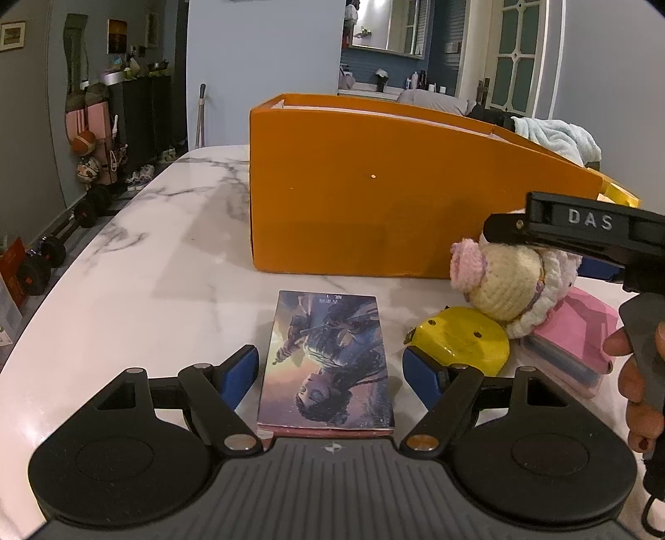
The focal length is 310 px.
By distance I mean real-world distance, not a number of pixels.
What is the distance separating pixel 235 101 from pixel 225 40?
0.35 meters

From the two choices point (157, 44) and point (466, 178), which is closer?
point (466, 178)

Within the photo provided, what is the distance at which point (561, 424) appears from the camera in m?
0.05

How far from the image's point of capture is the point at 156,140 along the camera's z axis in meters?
2.33

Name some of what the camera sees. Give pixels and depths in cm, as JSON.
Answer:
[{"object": "card box", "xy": [328, 361], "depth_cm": 12.3}]

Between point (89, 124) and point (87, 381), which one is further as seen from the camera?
point (89, 124)

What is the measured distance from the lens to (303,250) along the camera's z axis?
195mm

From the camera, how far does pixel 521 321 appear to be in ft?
0.49

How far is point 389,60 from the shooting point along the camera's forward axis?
1743mm

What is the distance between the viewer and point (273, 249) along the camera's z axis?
0.19 meters

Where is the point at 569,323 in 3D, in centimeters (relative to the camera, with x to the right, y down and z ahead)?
(15.4, 2.9, 15.7)

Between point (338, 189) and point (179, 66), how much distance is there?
10.819 feet

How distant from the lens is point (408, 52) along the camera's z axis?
1.76 m

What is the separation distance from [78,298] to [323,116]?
7.98 inches

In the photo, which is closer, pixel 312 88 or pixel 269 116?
pixel 269 116

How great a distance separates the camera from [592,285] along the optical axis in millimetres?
235

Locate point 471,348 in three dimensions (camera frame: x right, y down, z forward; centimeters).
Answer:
(6.9, 3.4, 14.0)

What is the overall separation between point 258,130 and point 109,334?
0.473 ft
